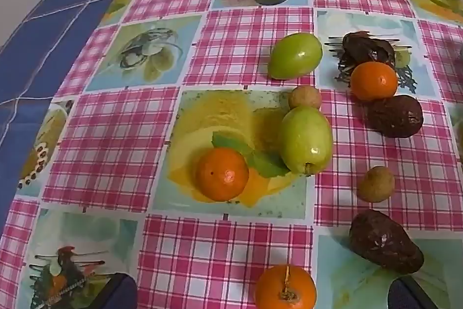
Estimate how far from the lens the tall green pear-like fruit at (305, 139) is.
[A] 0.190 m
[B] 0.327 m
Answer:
[A]
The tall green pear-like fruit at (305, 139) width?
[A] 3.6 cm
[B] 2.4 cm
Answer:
[A]
